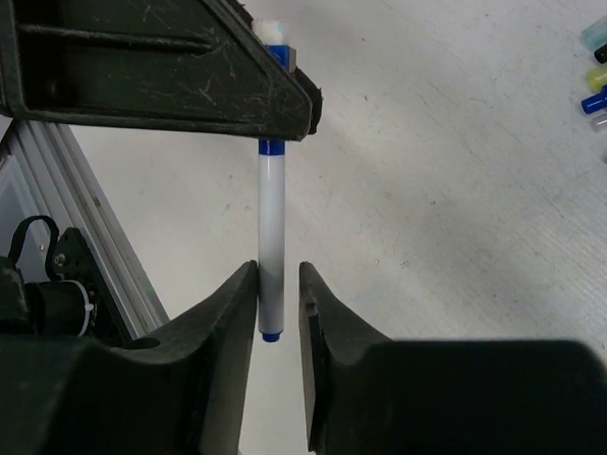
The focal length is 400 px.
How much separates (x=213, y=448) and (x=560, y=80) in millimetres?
269

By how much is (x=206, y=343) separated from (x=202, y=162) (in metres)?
0.32

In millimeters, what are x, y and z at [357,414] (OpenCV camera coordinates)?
(6, 20, 43)

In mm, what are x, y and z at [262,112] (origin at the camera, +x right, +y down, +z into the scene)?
(-12, -33, 113)

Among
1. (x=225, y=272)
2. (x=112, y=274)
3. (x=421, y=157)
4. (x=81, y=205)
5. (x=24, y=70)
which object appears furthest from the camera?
(x=81, y=205)

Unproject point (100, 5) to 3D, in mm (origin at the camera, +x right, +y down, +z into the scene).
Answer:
(-55, -60, 105)

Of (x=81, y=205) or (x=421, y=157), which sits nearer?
(x=421, y=157)

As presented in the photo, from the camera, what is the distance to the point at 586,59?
0.23 meters

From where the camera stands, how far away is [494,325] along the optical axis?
242 millimetres

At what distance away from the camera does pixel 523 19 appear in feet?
0.82

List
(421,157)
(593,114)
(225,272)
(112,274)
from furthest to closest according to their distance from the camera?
(112,274), (225,272), (421,157), (593,114)

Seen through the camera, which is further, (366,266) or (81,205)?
(81,205)

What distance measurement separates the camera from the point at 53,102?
11.0cm

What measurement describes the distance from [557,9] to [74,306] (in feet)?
1.54

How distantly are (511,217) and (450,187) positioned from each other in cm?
4.1

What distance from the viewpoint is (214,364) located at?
0.07 m

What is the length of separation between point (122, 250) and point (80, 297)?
63mm

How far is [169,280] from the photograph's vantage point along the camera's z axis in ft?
1.25

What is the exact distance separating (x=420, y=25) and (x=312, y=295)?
0.826 ft

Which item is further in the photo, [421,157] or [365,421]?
[421,157]

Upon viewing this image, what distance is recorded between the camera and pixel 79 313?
0.41 m

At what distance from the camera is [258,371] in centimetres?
32.2

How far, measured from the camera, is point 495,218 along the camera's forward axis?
248mm
